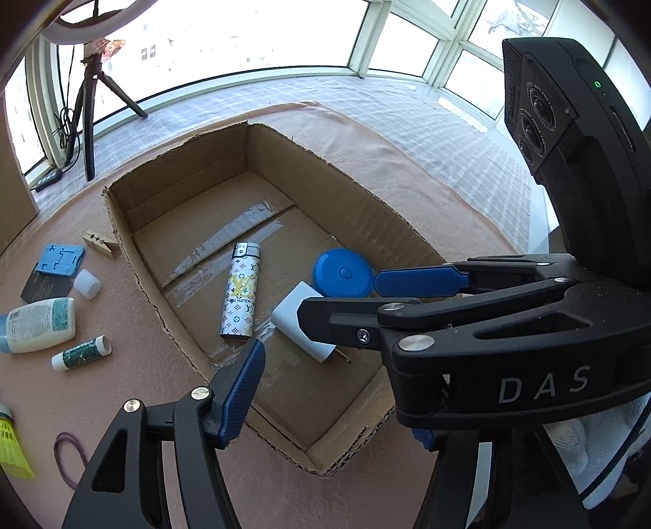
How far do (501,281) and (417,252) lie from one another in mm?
87

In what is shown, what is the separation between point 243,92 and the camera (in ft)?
1.339

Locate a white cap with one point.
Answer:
(86, 285)

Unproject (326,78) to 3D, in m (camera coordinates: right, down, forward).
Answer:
(-0.003, -0.587, 0.567)

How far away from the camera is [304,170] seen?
0.717 ft

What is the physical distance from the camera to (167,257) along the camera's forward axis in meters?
0.184

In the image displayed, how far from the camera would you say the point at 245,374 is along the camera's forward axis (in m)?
0.087

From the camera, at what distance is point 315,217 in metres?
0.241

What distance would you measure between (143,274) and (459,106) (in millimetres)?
1403

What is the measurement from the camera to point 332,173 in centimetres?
20.3

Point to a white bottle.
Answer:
[38,324]

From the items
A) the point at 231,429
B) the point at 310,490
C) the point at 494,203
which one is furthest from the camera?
the point at 494,203

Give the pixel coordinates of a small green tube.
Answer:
[81, 351]

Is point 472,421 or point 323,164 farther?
point 323,164

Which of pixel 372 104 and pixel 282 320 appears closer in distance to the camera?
pixel 282 320

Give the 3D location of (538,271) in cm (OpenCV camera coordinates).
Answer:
(9.5, -0.3, 8.3)

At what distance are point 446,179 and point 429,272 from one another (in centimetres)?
33.2

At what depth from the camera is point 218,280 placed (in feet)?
0.618

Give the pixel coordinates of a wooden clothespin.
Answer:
[101, 242]

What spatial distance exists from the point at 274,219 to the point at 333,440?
193 mm

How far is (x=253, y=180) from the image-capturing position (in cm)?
25.2
